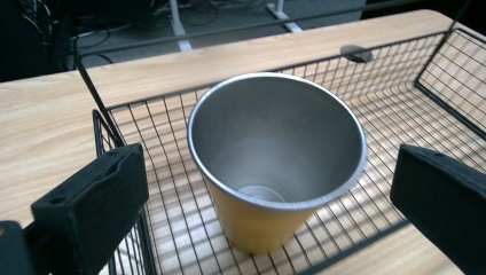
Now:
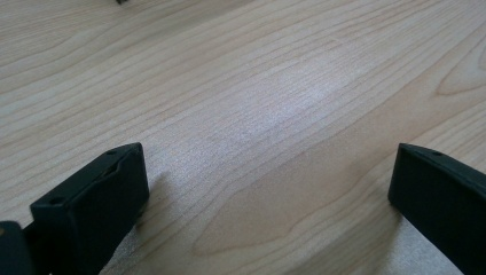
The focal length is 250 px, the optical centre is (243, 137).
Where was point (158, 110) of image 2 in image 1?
out of view
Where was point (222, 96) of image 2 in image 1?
out of view
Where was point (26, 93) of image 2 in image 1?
out of view
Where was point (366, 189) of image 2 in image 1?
out of view
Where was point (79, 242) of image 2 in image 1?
on the gripper
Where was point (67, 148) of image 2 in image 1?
out of view
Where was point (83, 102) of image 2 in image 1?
out of view
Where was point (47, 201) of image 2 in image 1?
on the gripper
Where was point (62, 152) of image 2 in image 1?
out of view
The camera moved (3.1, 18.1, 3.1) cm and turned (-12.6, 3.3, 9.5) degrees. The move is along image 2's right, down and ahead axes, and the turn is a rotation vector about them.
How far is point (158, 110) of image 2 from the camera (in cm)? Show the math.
In image 1: out of view, so can't triangulate
Depth by eye ≈ 11.4 cm
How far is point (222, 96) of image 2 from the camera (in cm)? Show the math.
In image 1: out of view, so can't triangulate
Depth by eye ≈ 11.7 cm
